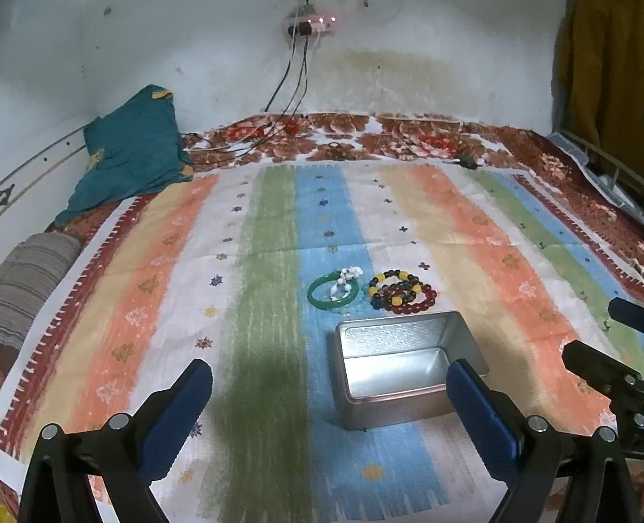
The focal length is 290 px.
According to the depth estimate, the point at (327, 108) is one hundred centimetres from the camera.
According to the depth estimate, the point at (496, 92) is ninety-three centimetres from the camera.
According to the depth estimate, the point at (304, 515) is seventeen centimetres from the camera.
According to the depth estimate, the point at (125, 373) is twenty-nine centimetres from the camera.
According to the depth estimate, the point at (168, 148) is eighty-two centimetres from the camera.
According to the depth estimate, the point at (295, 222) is fifty-six centimetres from the camera.
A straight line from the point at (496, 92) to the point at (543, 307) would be one hundred six centimetres long.
